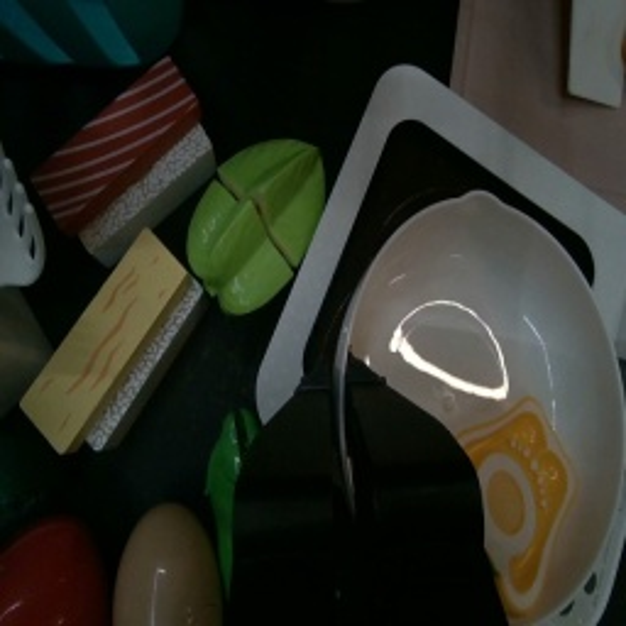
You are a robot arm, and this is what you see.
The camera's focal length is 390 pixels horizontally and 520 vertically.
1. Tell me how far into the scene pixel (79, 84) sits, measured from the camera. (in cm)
roughly 20 cm
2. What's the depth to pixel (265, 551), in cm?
roughly 7 cm
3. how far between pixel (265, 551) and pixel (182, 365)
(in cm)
roughly 13 cm
